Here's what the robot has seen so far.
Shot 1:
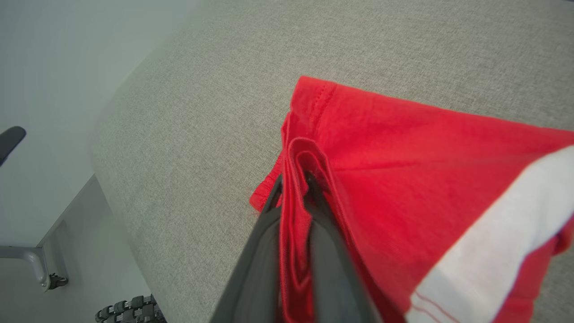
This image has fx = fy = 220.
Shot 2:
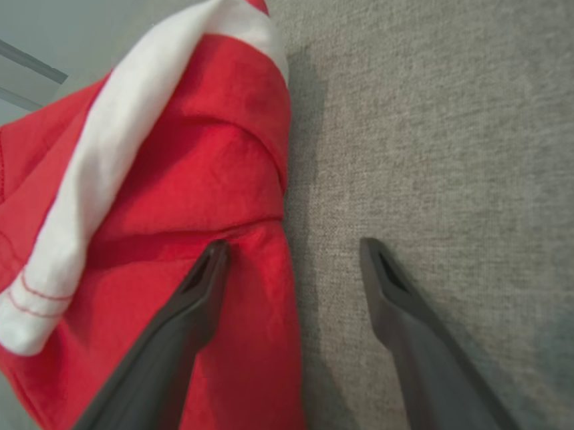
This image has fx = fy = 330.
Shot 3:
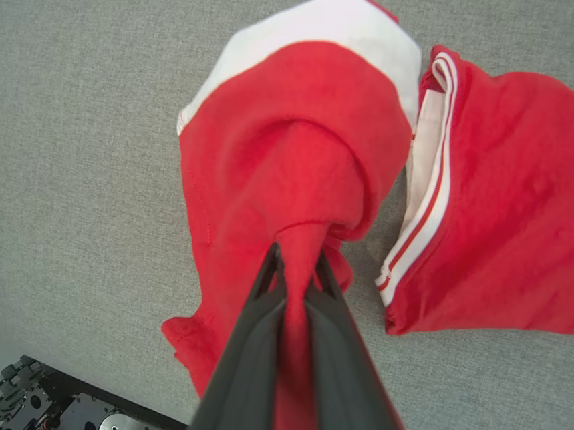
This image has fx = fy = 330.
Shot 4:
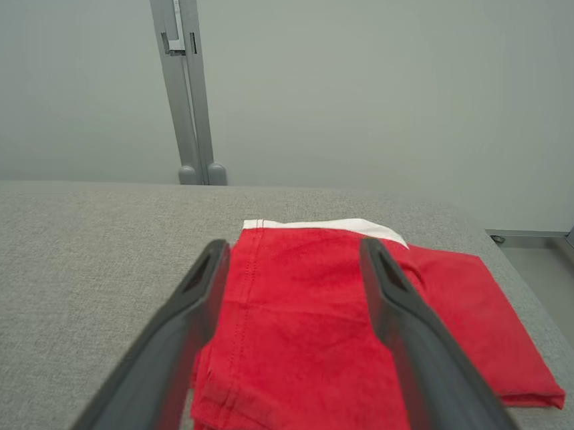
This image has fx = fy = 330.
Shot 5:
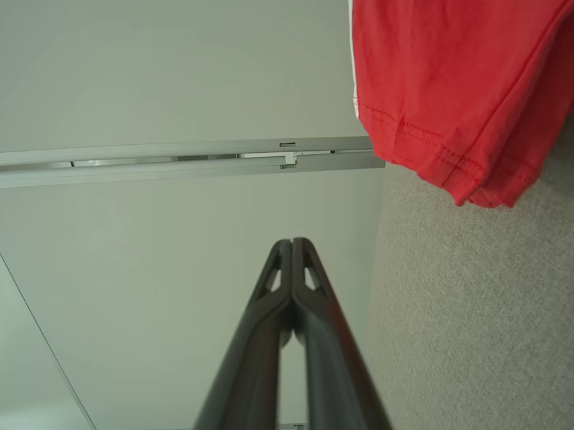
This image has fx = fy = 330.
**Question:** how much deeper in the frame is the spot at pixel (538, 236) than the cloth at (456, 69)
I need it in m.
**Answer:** Along the optical axis, the spot at pixel (538, 236) is offset behind the cloth at (456, 69) by 0.033 metres.

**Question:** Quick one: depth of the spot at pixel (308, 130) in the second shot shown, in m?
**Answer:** The depth of the spot at pixel (308, 130) in the second shot shown is 0.132 metres.

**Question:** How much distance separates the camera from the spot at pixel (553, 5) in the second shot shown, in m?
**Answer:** The distance between the lens and the spot at pixel (553, 5) in the second shot shown is 0.085 metres.

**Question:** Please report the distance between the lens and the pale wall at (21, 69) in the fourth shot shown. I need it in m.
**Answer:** The camera sees the pale wall at (21, 69) in the fourth shot shown at a depth of 0.583 metres.

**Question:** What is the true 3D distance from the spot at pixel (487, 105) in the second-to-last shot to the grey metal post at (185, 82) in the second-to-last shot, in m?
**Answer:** distance from the spot at pixel (487, 105) in the second-to-last shot to the grey metal post at (185, 82) in the second-to-last shot is roughly 0.588 metres

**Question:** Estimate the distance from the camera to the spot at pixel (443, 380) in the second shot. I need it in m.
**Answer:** The range from the camera to the spot at pixel (443, 380) in the second shot is 0.062 metres.

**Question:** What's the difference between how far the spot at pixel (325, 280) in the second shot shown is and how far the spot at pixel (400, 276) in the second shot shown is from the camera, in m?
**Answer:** The distance from the camera to the spot at pixel (325, 280) in the second shot shown exceeds that to the spot at pixel (400, 276) in the second shot shown by 0.025 metres.

